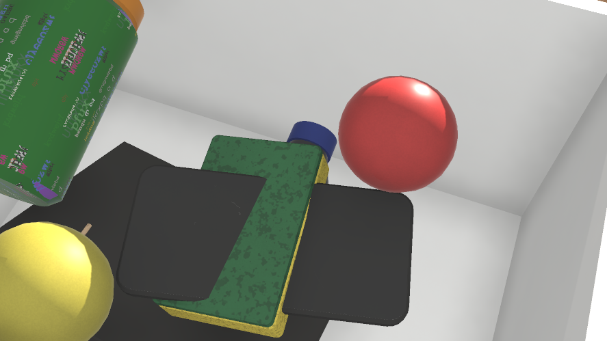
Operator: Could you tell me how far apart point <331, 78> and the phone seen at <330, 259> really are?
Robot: 6.8 inches
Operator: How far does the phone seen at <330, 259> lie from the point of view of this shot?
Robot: 13.5 inches
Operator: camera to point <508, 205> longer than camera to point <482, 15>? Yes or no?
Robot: Yes
